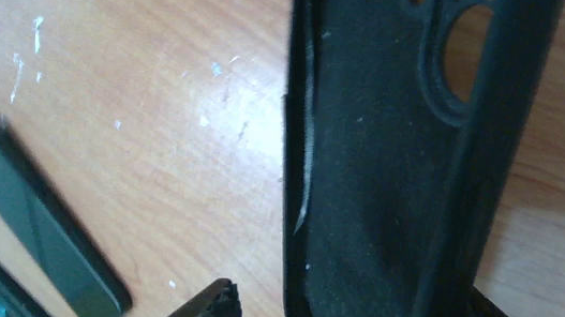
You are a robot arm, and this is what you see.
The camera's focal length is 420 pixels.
the case at (393, 167) forward offset from the gripper tips along the gripper's axis - 1 inch
L/R of the case at (393, 167) w.r.t. gripper - right
